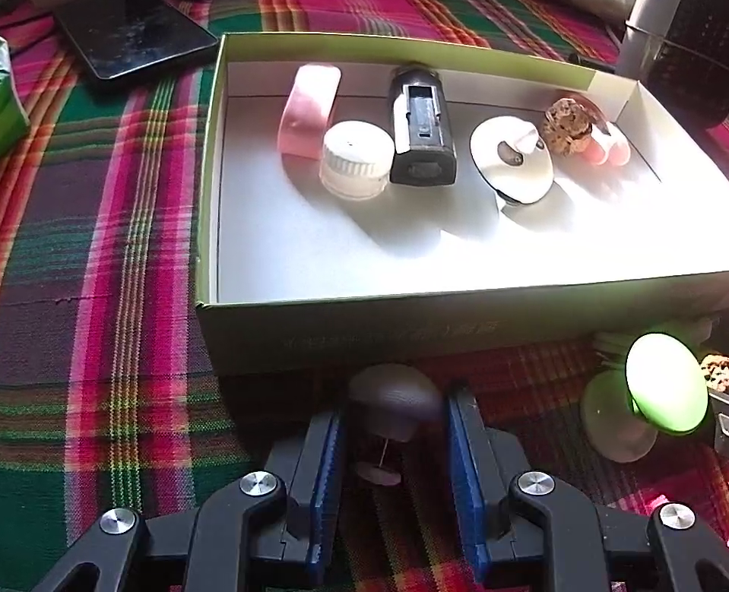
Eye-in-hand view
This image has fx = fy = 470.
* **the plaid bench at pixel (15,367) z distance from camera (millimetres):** 118
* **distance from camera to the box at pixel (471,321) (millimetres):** 125
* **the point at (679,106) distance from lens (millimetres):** 269
